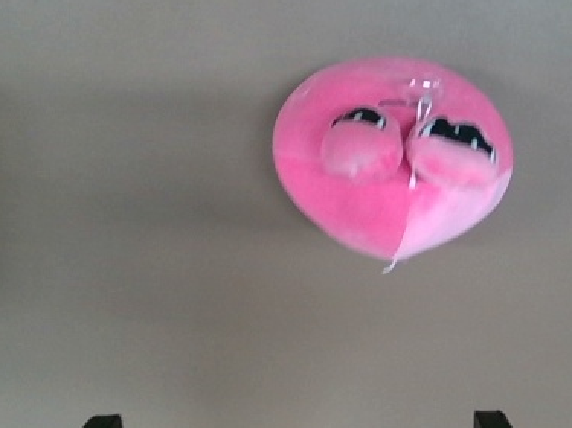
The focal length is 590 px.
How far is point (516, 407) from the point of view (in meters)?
0.583

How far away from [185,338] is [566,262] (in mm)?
382

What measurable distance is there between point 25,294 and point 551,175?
1.736 feet

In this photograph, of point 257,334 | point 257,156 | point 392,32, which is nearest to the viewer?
point 392,32

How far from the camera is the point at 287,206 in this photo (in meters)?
0.554

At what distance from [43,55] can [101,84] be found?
5.7 cm

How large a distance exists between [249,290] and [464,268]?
0.687 ft

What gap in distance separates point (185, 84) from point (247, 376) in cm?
30.1

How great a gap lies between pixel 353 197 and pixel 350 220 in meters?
0.026

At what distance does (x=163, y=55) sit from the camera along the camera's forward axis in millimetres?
530

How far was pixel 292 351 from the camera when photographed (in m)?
0.601

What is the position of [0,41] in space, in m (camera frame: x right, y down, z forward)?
(-0.255, -0.155, 0.549)

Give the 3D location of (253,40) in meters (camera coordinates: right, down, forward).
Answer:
(-0.027, -0.151, 0.514)

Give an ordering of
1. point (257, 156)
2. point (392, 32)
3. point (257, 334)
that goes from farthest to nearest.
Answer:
point (257, 334) → point (257, 156) → point (392, 32)

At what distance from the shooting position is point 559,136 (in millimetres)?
497

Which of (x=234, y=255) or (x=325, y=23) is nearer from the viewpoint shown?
(x=325, y=23)

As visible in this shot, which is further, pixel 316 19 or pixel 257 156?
pixel 257 156

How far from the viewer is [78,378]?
649 millimetres

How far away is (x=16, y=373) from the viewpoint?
0.659 m

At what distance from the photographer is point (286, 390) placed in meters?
0.617

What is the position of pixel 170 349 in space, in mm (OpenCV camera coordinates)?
(-118, 140, 622)

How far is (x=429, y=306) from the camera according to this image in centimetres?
56.4

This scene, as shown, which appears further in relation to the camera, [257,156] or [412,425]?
[412,425]
